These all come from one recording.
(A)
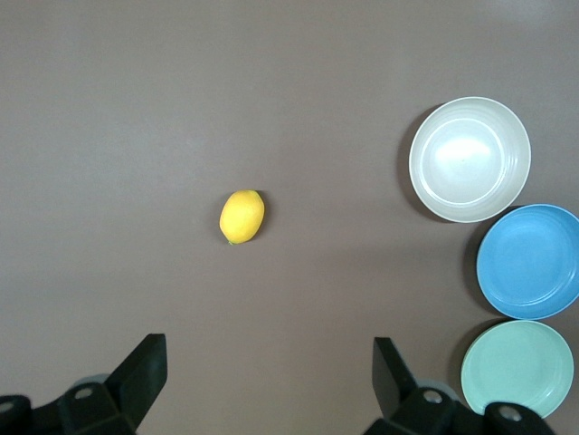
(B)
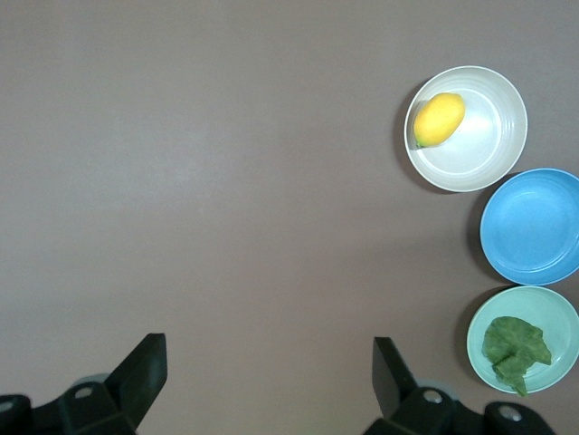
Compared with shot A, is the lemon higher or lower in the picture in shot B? higher
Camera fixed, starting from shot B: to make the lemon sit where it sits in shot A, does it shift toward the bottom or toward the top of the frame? toward the bottom
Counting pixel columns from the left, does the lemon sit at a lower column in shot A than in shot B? yes
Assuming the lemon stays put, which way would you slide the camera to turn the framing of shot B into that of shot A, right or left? right
